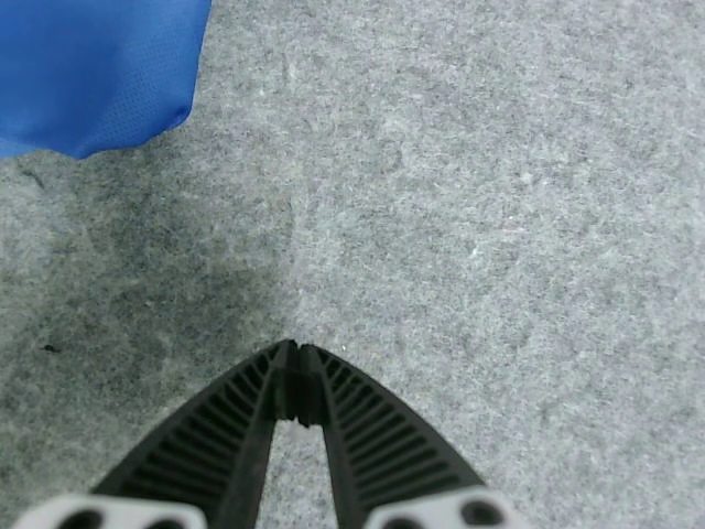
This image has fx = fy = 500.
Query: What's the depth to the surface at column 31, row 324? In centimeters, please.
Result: 16.9 cm
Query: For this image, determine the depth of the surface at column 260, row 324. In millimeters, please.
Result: 176 mm
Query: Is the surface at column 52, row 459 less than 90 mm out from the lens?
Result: nope
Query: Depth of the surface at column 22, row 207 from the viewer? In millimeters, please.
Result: 180 mm
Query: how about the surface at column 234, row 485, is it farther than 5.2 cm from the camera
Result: yep
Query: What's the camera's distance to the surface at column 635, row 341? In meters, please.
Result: 0.185 m
